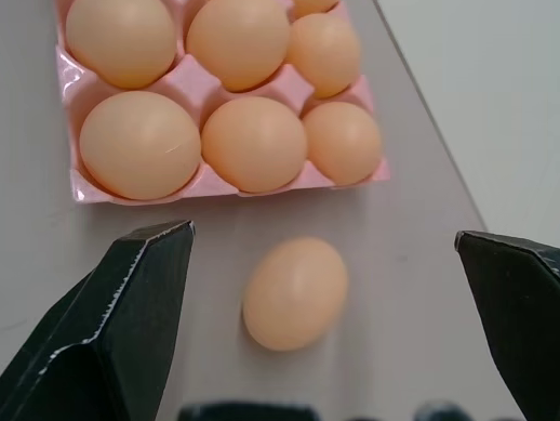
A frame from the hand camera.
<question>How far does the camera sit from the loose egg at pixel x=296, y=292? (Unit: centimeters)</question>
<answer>16.2</answer>
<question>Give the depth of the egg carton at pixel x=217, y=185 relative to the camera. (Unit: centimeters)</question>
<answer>16.4</answer>
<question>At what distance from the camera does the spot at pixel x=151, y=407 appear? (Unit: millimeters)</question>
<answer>72</answer>
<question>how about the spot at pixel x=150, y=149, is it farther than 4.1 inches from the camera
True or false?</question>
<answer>True.</answer>
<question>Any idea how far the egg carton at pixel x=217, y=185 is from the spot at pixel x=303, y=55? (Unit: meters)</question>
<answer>0.075</answer>
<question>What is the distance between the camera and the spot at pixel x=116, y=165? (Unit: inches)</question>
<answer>5.8</answer>
